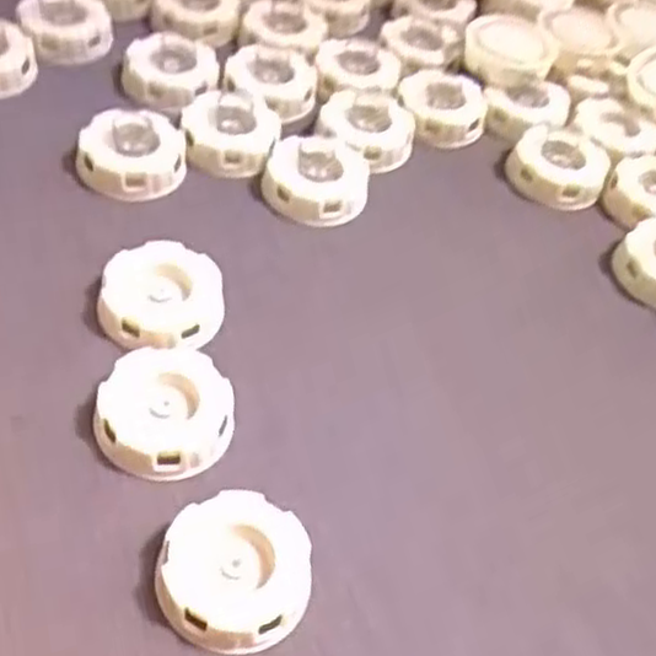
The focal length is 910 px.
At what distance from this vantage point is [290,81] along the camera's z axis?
610 mm

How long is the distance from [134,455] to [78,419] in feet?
0.134

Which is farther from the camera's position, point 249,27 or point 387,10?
point 387,10

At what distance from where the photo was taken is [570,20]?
0.698m

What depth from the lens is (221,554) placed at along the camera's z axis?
1.242 feet

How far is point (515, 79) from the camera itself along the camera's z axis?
25.29 inches

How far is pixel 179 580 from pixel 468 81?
40.9cm

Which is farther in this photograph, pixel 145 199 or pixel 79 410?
pixel 145 199

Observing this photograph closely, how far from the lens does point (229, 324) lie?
18.86 inches

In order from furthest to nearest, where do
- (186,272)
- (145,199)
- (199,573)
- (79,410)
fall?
(145,199) > (186,272) > (79,410) > (199,573)

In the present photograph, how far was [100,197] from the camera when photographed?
536mm

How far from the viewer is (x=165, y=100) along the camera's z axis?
0.578m

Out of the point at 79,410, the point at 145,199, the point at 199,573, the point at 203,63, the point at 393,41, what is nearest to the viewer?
the point at 199,573

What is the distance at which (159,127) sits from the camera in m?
0.547

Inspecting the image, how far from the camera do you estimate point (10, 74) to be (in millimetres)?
567

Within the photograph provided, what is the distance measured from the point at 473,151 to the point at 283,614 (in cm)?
36.0

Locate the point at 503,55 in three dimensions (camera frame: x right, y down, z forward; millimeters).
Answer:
(124, -193, 648)

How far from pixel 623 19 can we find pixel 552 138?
18.2 cm

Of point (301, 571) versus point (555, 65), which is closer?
point (301, 571)

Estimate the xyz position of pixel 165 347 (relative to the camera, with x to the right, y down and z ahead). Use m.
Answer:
(-0.079, 0.009, 0.442)

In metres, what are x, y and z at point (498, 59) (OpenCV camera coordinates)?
(0.121, -0.191, 0.647)

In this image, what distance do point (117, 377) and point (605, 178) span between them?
35.0cm

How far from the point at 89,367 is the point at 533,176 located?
1.010 feet
